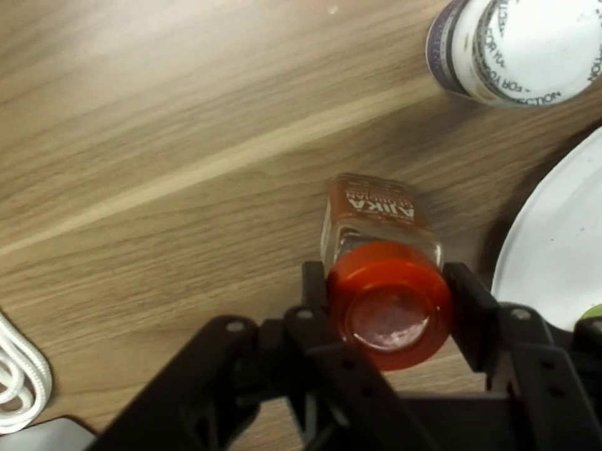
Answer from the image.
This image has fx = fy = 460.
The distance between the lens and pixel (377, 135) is 236 mm.
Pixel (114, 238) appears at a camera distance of 268 mm.
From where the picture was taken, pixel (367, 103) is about 231 mm away.
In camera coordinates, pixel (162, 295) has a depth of 279 mm.
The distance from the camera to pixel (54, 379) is 309 mm.
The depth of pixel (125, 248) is 270 mm.
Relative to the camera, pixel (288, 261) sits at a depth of 265 mm.
